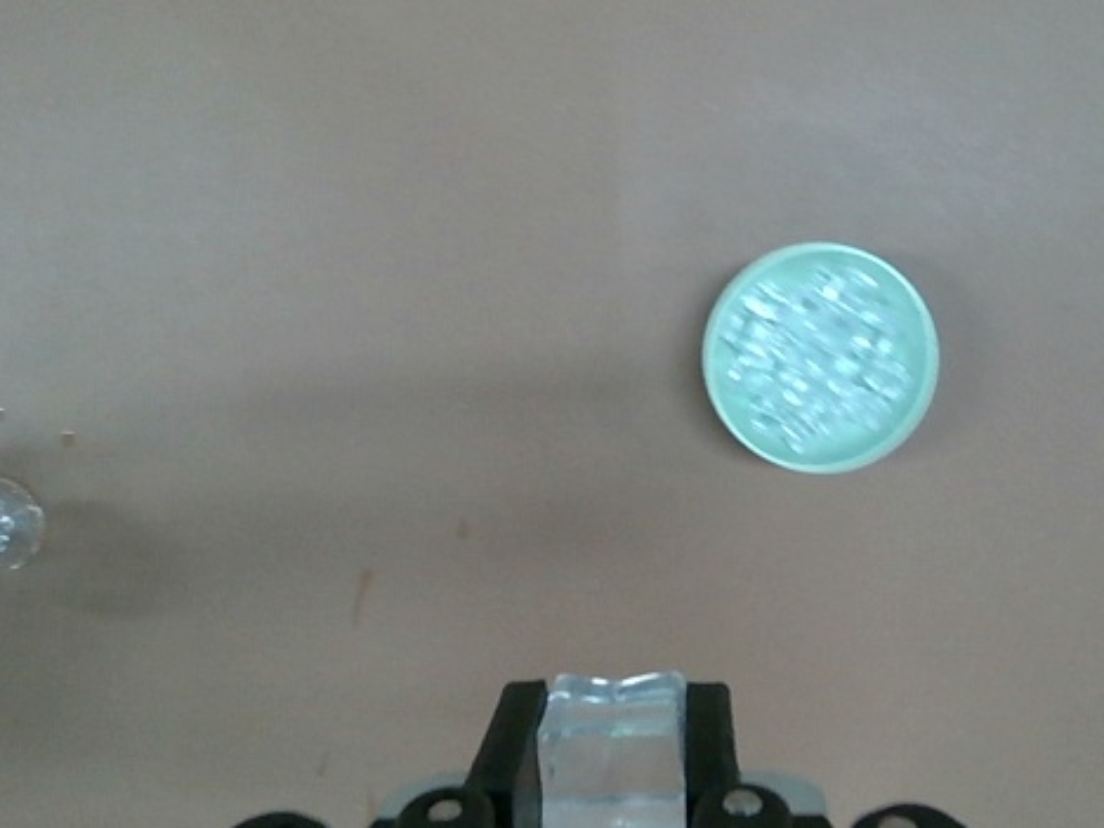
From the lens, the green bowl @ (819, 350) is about 55.7cm away.
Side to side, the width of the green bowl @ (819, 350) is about 13.7cm.
